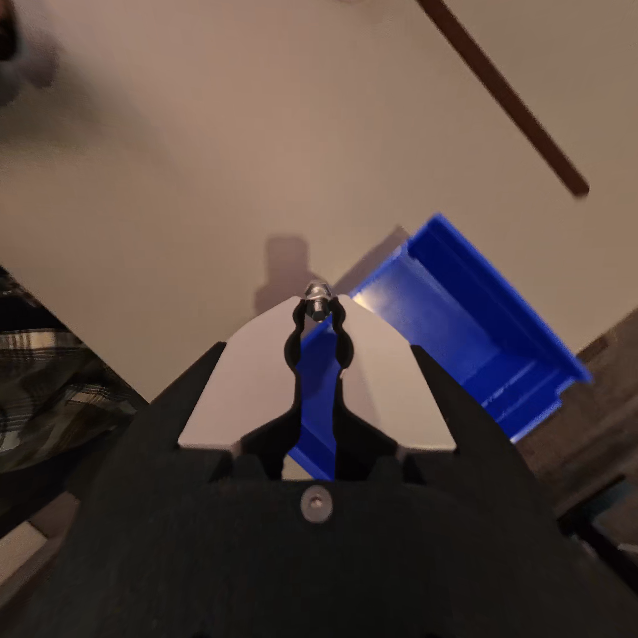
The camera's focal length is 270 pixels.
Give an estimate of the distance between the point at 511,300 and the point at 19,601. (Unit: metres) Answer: approximately 2.277m
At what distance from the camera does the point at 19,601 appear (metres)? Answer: approximately 1.239m
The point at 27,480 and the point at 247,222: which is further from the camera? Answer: the point at 27,480
